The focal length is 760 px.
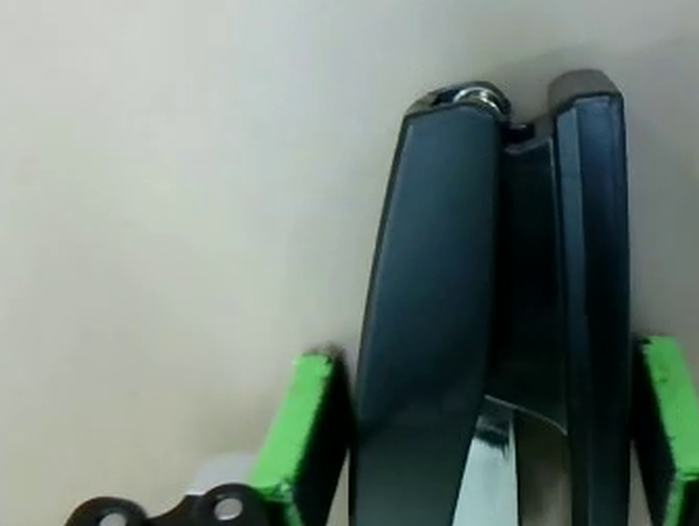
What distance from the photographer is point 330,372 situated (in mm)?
148

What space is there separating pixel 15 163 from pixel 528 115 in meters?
0.108

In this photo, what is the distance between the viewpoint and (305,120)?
142mm

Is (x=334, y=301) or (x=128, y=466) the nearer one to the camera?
(x=334, y=301)

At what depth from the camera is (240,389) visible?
0.165 metres

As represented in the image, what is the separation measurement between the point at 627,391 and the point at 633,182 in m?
0.041

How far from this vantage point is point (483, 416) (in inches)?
5.31

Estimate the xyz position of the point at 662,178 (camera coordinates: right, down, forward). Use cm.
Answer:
(6.0, -1.6, 13.6)

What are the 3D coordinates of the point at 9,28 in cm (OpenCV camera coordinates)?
(-7.3, -4.7, 14.4)

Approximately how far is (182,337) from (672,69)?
0.374 feet

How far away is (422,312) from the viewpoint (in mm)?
127

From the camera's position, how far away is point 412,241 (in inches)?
4.86

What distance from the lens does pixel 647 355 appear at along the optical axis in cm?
13.8

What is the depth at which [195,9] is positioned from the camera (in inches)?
5.41

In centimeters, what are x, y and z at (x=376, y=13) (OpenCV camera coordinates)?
(0.4, -4.5, 13.3)

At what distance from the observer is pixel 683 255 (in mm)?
141

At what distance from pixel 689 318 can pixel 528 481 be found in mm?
49

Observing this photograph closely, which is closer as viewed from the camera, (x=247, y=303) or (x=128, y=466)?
(x=247, y=303)

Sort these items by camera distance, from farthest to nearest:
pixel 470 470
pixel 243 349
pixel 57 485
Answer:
pixel 57 485 → pixel 243 349 → pixel 470 470

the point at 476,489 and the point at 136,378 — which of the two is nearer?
the point at 476,489

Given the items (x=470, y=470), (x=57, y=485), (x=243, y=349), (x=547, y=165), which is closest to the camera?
(x=547, y=165)

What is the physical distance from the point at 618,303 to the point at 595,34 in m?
0.050

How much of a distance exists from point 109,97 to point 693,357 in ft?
0.433
